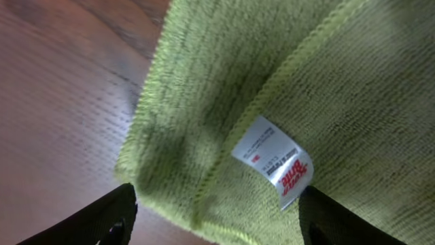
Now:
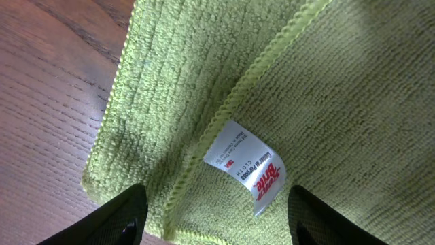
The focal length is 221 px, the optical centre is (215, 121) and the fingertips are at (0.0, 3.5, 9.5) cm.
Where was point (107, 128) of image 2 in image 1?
[138, 121]
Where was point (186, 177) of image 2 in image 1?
[214, 170]
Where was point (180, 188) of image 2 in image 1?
[208, 181]
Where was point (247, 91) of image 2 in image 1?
[278, 88]
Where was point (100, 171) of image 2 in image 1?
[131, 162]
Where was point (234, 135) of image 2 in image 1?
[262, 130]
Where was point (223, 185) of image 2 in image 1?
[249, 180]
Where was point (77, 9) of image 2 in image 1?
[115, 9]
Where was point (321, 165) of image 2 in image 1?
[348, 163]
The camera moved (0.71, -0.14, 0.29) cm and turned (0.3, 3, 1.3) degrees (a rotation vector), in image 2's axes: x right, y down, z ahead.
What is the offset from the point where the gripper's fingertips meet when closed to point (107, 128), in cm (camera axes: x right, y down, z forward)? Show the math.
Same point in image 1: (138, 121)
Lens distortion: small
Without the rotation = (138, 121) rotated by (-0.3, -3, -1.3) degrees = (125, 124)
Shift in x = 125 - 107 = 18 px
Pixels from centre = 125 - 215 = -90 px
Depth = (focal length * move right - pixels from centre * move ahead) / shift = (221 * 0.71 - (-90) * 0.29) / 18 = (156.91 - (-26.1)) / 18 = 183.01 / 18 = 10.2 cm
Right of the camera = (x - centre x) * depth / focal length = (107 - 215) * 10.2 / 221 = -5.0 cm
Down from the camera = (y - centre y) * depth / focal length = (128 - 121) * 10.2 / 221 = 0.3 cm
Offset = (right, down, depth) - fingertips = (-5.0, 0.3, 10.2) - (0.0, 3.5, 9.5) = (-5.0, -3.2, 0.7) cm
Between the fingers? no
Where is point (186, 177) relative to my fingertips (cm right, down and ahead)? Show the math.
Same point in image 1: (214, 170)
Lens distortion: small
Without the rotation = (214, 170) rotated by (-0.3, -3, -1.3) degrees = (204, 171)
Shift in x = 204 - 186 = 18 px
Pixels from centre = 204 - 215 = -11 px
Depth = (focal length * move right - pixels from centre * move ahead) / shift = (221 * 0.71 - (-11) * 0.29) / 18 = (156.91 - (-3.19)) / 18 = 160.1 / 18 = 8.9 cm
Right of the camera = (x - centre x) * depth / focal length = (186 - 215) * 8.9 / 221 = -1.2 cm
Down from the camera = (y - centre y) * depth / focal length = (177 - 121) * 8.9 / 221 = 2.3 cm
Offset = (right, down, depth) - fingertips = (-1.2, 2.3, 8.9) - (0.0, 3.5, 9.5) = (-1.2, -1.2, -0.6) cm
Between the fingers? maybe
